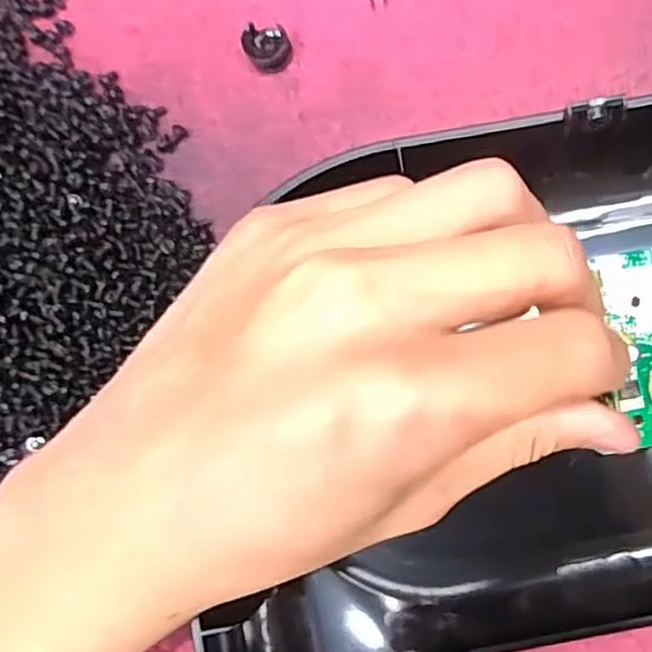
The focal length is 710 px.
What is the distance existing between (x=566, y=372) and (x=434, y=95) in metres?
0.135

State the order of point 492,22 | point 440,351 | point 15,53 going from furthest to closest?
point 15,53
point 492,22
point 440,351

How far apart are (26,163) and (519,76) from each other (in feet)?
0.518

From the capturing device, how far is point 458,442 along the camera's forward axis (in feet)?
0.415

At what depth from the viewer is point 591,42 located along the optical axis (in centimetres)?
22.8

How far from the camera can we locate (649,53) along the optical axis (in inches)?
8.79

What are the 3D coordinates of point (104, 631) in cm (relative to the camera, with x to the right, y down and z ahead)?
(-4.7, 6.7, 16.8)

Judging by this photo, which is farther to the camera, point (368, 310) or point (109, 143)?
point (109, 143)

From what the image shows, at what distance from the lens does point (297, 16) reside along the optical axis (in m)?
0.246

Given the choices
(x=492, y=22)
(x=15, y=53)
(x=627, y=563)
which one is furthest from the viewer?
(x=15, y=53)

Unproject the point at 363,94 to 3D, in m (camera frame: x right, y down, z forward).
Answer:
(0.014, -0.076, 0.240)

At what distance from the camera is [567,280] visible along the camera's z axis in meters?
0.142

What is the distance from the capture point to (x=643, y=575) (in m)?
0.203

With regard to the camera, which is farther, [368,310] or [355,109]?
[355,109]

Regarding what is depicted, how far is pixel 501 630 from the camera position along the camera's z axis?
0.212 metres

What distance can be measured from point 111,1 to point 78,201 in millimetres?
71

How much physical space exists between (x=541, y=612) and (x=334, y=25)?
0.659ft

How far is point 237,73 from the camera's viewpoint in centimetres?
24.7

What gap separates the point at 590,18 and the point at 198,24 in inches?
5.12

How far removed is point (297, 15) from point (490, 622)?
0.206m

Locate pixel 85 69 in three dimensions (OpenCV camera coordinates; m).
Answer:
(-0.075, -0.084, 0.257)

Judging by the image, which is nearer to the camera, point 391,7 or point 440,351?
point 440,351

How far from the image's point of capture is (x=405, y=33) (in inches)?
9.44
